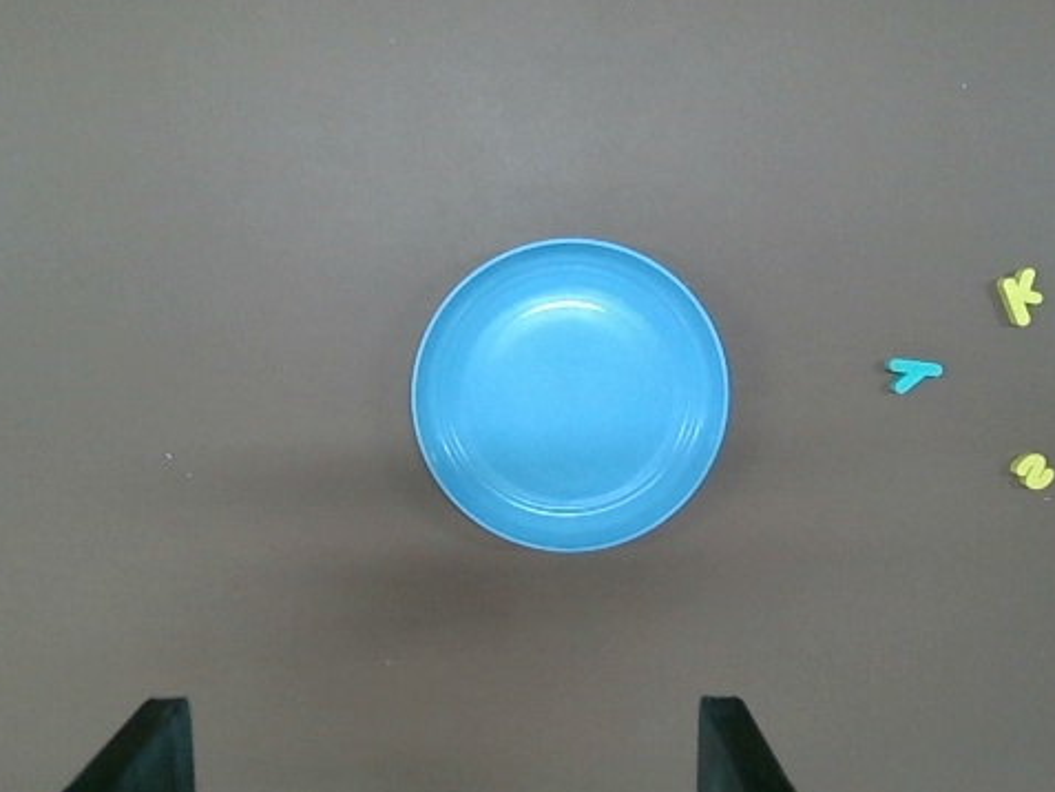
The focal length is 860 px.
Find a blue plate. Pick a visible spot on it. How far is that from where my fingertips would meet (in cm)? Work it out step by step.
Where the fingertips would meet: pixel (448, 716), depth ~ 16.4 cm
Blue plate: pixel (571, 383), depth ~ 55.2 cm
Ahead = object depth - fingertip depth = 55.2 - 16.4 = 38.8 cm
Right of the fingertips ~ 5.5 cm
Down from the fingertips ~ -6.8 cm
Distance = sqrt(ahead**2 + right**2 + down**2) = sqrt(38.8**2 + 5.5**2 + (-6.8)**2) = 39.8 cm
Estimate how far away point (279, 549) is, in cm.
57.5
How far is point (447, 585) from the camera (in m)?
0.577
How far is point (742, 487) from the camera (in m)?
0.569
